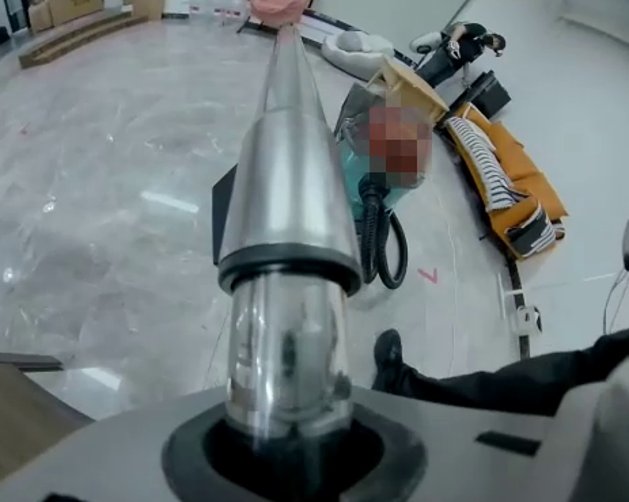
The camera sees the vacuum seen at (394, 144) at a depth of 54.5 centimetres.
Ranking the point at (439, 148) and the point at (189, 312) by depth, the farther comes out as the point at (439, 148).
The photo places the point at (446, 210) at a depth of 140.4 centimetres.
